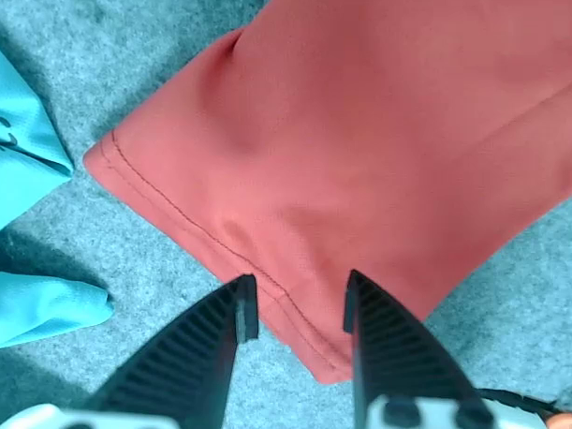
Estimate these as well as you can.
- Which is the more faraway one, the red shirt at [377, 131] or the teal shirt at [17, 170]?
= red shirt
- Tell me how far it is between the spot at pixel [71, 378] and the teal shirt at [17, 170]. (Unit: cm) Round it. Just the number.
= 13
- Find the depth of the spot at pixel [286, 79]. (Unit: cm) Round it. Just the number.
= 17
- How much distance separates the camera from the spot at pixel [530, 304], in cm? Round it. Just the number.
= 24
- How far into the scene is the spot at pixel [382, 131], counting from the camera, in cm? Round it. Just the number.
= 18
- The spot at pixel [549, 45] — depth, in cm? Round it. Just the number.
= 17
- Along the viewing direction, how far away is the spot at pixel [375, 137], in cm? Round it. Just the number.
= 18
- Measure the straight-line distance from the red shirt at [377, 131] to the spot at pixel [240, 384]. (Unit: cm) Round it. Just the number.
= 16
